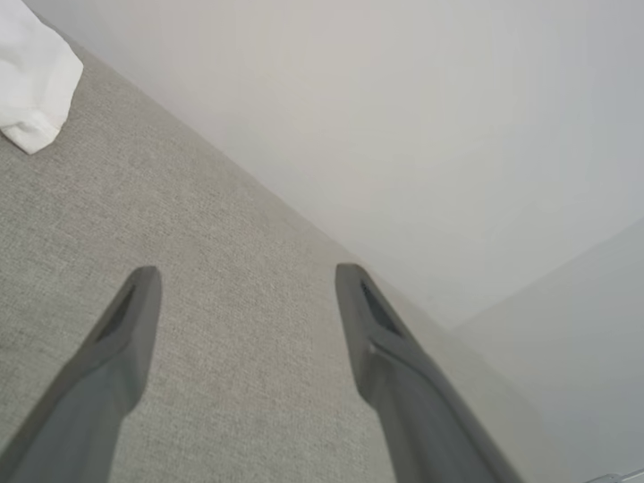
Input: Estimate the real-world distance between the surface at x=607, y=4 and the surface at x=236, y=312. Use cm. No need to be exact. Write numbers in words.
Output: Fifty-seven centimetres.
Input: Now find how far the surface at x=295, y=114 is from the surface at x=600, y=239. Use cm. No need to be exact. Write numbers in words.
Output: Fifty-five centimetres.
Input: Of the two, the surface at x=295, y=114 and the surface at x=546, y=479, which is closest to the camera?
Output: The surface at x=546, y=479.
